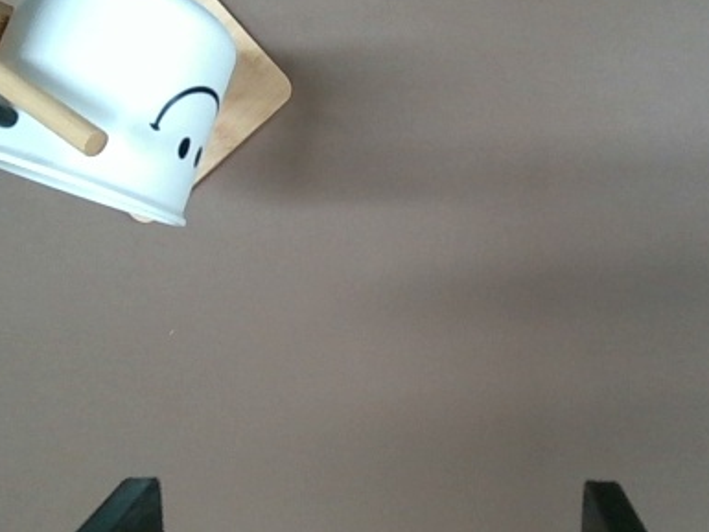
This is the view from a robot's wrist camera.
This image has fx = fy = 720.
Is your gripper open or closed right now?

It is open, with its two fingers spread wide apart.

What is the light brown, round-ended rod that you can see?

A wooden peg

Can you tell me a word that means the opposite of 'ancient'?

Modern

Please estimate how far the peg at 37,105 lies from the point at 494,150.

My estimate is 392 mm.

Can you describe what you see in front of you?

I see a plain brownish-grey surface, mostly empty. In the top left corner there is a white cup-like container with a cartoon face, next to a wooden base and a round wooden rod. The dark tips of my gripper show at the bottom edge.

